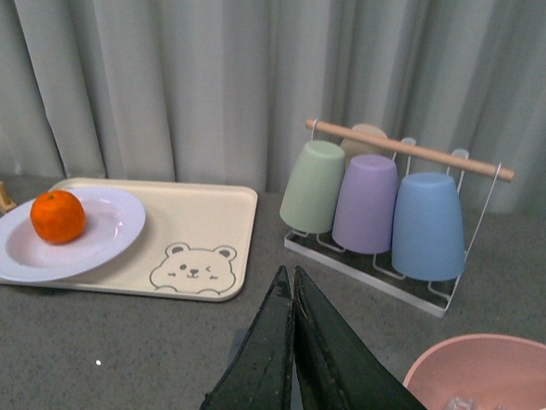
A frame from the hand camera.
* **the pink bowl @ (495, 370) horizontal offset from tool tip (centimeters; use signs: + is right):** +19.2
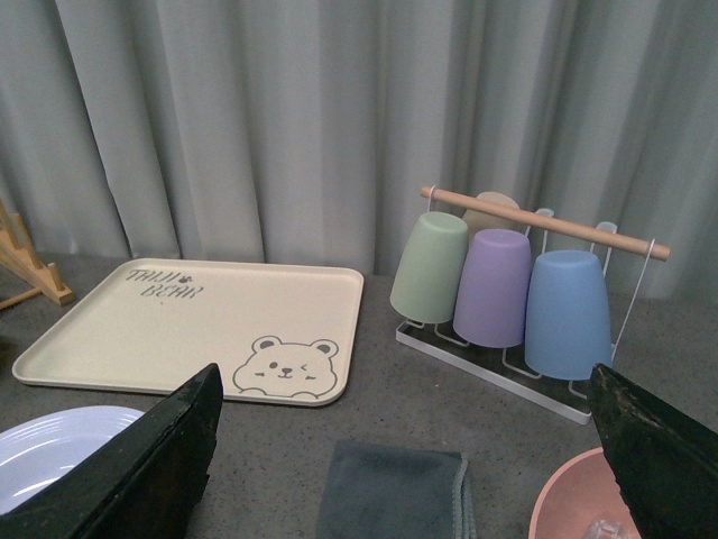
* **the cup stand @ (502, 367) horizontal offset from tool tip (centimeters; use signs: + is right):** +14.9
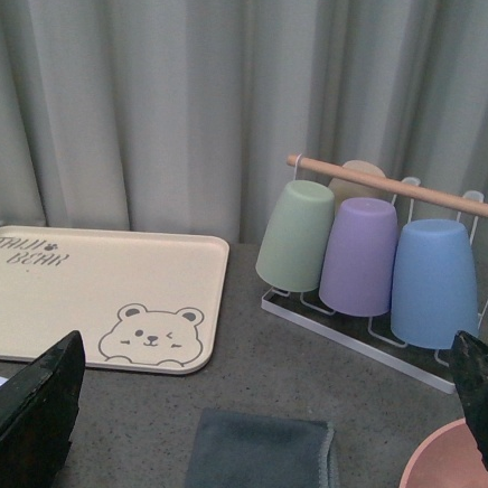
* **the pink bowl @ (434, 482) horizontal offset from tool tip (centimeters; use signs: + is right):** +13.5
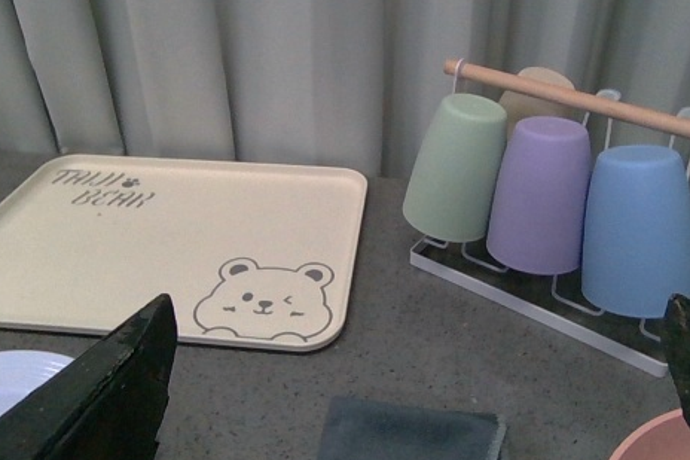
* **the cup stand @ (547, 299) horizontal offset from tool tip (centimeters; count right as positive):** +14.8
